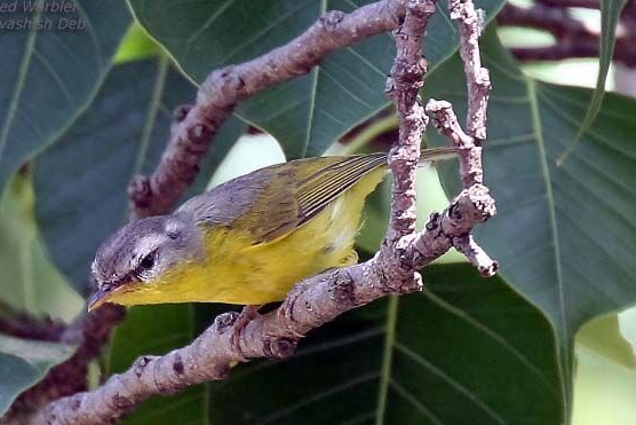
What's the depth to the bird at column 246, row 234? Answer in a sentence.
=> The camera's distance to the bird at column 246, row 234 comes out to 40.2 cm.
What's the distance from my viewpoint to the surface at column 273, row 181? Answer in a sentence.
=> The estimated depth of the surface at column 273, row 181 from the camera is 41.6 cm.
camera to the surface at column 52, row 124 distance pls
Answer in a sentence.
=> From the viewpoint of this photo, the surface at column 52, row 124 is 39.6 cm away.
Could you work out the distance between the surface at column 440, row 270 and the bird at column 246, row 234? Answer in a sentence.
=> A string stretched from the surface at column 440, row 270 to the bird at column 246, row 234 would measure 5.1 cm.
